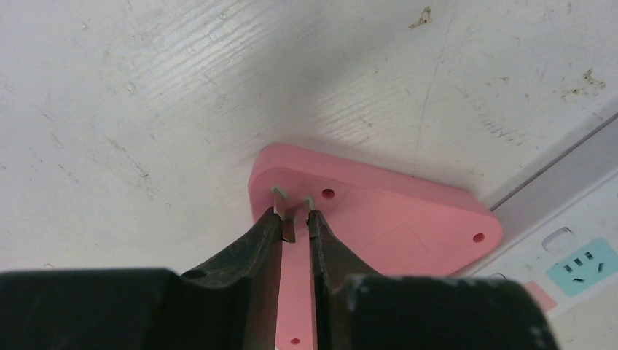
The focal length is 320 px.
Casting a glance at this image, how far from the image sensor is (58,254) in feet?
0.638

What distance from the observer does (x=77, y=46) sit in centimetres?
14.0

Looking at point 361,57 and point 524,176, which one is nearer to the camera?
point 361,57

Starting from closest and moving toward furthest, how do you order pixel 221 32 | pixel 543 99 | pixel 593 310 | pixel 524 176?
pixel 221 32 → pixel 543 99 → pixel 524 176 → pixel 593 310

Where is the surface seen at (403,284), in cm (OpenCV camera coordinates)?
(1.0, 1.1, 3.3)

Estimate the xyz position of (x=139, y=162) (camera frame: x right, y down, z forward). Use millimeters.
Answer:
(-90, -9, 168)

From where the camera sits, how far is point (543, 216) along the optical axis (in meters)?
0.166

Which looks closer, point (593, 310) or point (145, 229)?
point (145, 229)

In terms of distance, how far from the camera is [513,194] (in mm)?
190

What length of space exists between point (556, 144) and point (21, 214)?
0.308 m

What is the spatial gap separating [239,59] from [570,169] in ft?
0.602

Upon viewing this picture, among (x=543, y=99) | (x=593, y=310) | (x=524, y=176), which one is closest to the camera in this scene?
(x=543, y=99)

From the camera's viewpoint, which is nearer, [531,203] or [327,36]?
[327,36]

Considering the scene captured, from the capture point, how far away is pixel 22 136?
15.8 centimetres

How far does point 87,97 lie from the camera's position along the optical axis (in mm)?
150

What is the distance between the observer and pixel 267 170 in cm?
13.9

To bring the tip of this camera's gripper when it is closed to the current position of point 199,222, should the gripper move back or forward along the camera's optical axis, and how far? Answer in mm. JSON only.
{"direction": "forward", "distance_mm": 39}

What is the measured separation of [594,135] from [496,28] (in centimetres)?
8.7

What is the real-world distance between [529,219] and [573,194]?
23 mm

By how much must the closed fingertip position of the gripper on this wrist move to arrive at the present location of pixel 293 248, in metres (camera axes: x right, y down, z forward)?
(-0.002, 0.018, 0.010)

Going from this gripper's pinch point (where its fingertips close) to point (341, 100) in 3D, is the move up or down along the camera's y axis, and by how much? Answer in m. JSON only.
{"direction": "up", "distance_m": 0.056}

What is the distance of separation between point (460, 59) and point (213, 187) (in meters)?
0.144

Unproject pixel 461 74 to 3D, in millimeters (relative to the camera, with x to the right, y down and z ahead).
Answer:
(76, -51, 155)

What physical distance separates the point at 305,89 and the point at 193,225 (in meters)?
0.105

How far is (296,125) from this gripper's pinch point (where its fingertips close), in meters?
0.046

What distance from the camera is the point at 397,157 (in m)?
0.175

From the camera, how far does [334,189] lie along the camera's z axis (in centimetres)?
14.6
